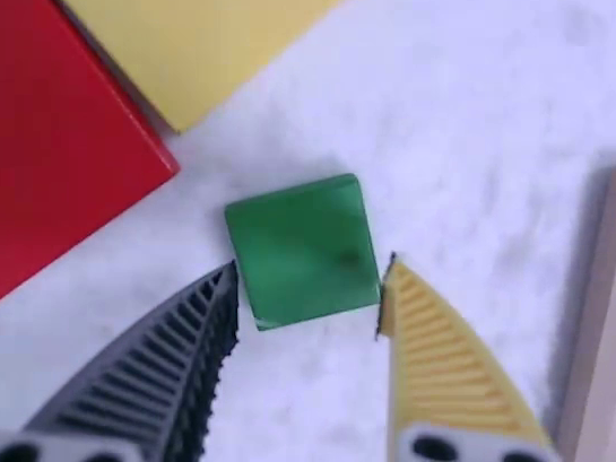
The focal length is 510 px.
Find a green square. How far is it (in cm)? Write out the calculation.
Position in the image: (302, 247)
Endpoints: (289, 187), (319, 316)
Size in the image = sqrt((319 - 289)^2 + (316 - 187)^2) = 132 px
True size: about 3.6 cm
Distance = focal length * true size / size in the image = 510 * 3.6 / 132 = 13.9 cm
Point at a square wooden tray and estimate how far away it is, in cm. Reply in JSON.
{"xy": [598, 339], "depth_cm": 14.2}
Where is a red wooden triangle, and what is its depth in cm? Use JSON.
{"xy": [54, 136], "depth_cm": 12.5}
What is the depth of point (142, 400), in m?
0.084
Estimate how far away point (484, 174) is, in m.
0.139
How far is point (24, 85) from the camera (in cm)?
12.2
